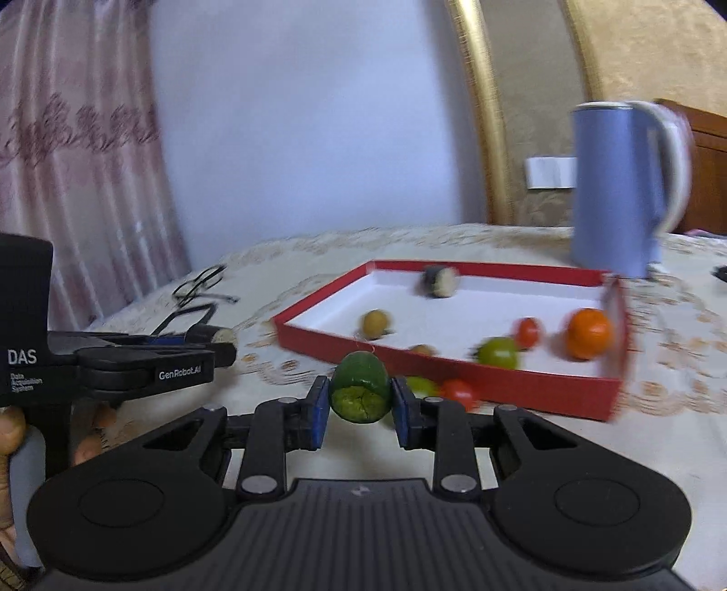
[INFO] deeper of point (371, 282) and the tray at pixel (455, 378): Point (371, 282).
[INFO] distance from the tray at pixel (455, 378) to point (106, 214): 53.3in.
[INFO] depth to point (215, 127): 43.7in.
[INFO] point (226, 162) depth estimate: 45.6in.
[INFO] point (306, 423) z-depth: 3.7in.
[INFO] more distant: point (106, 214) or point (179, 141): Point (179, 141).
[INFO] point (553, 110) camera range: 28.7in.
